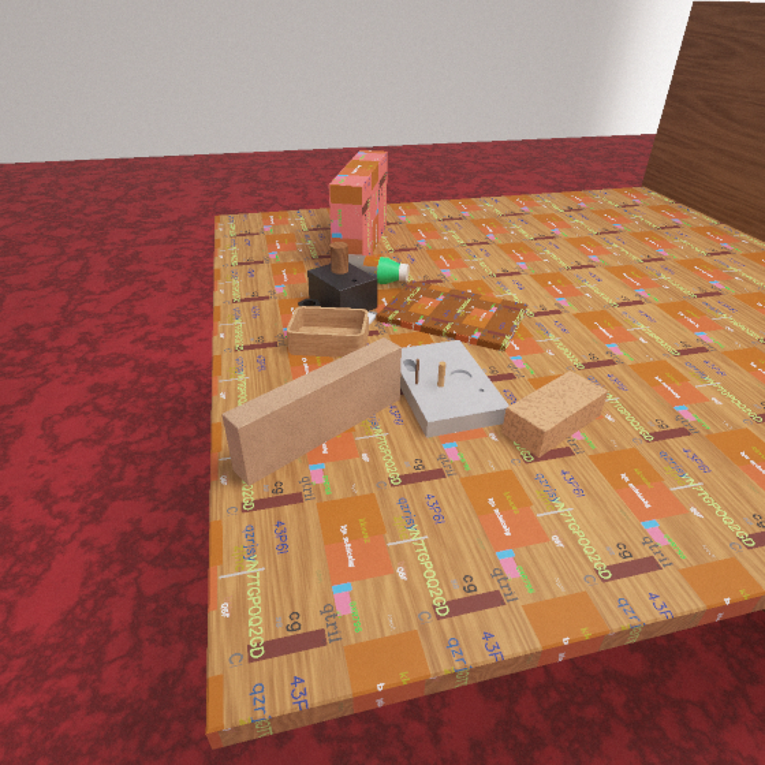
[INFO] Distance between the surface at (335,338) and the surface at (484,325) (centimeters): 23.1 centimetres
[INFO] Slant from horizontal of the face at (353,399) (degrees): 90 degrees
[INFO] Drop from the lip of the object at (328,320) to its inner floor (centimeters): 3.2 centimetres
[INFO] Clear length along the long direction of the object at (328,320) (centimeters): 10.0 centimetres
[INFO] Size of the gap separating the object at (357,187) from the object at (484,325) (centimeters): 10.0 centimetres
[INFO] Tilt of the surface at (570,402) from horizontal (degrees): 0 degrees
